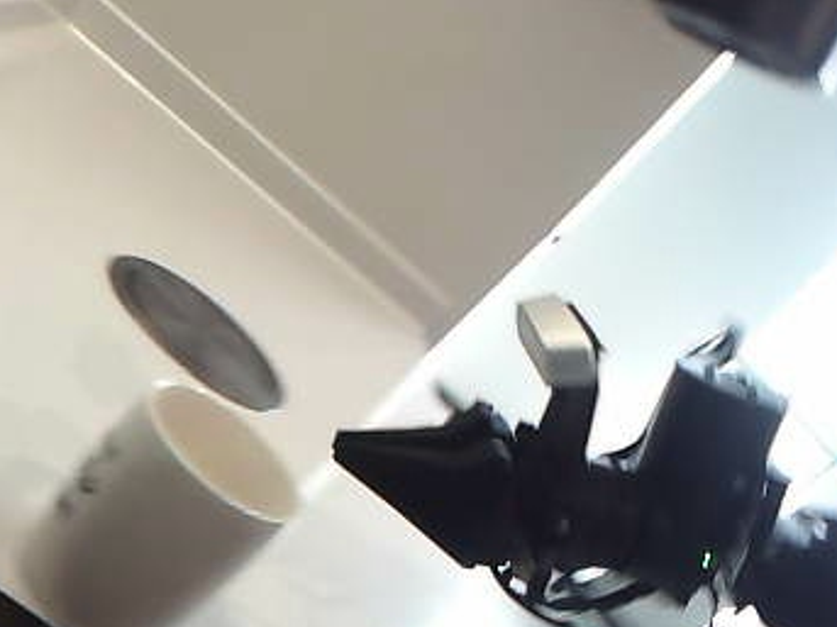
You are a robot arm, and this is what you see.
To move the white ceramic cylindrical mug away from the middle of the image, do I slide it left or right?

left

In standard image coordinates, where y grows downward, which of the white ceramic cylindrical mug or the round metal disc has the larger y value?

the white ceramic cylindrical mug

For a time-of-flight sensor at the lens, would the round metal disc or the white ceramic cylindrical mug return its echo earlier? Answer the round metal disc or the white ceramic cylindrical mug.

the white ceramic cylindrical mug

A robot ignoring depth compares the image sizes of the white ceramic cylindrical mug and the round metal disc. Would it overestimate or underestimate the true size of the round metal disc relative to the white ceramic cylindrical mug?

underestimate

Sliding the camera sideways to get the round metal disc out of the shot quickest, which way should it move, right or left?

right

